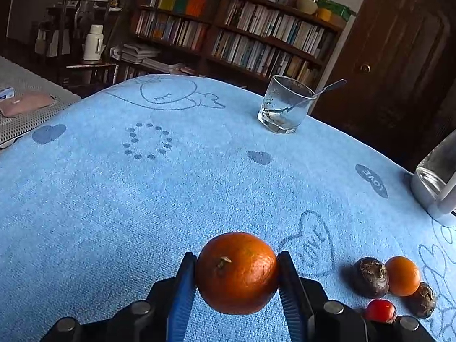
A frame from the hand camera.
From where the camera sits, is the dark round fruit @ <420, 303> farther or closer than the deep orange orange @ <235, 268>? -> farther
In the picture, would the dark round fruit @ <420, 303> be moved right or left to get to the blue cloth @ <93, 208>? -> left
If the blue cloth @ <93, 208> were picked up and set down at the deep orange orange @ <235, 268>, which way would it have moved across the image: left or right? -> right
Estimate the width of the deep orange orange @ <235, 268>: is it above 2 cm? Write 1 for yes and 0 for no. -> 1
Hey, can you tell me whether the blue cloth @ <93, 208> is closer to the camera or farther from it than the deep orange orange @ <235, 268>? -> farther
